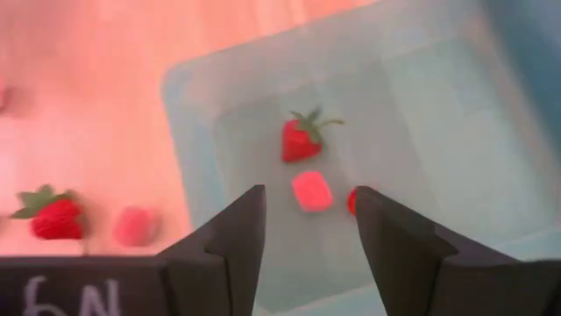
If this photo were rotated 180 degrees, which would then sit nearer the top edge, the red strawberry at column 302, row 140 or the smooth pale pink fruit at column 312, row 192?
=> The smooth pale pink fruit
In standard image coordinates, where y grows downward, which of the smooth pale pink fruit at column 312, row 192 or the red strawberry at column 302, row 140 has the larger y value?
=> The smooth pale pink fruit
